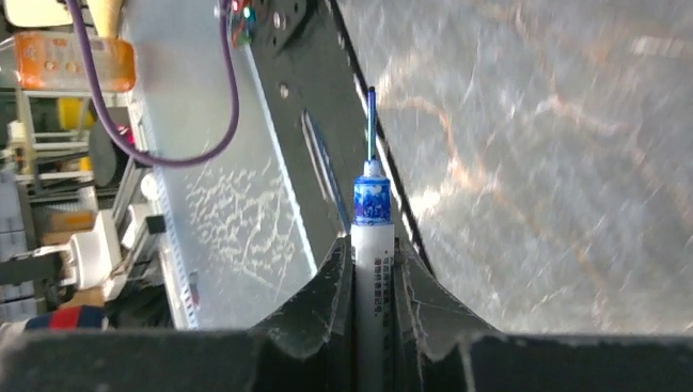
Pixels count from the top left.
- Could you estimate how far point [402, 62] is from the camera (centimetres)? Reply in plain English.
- Depth: 27.4 centimeters.
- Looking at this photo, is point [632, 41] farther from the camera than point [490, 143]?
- Nope
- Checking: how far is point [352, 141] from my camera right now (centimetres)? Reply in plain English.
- 32.0 centimeters, roughly.
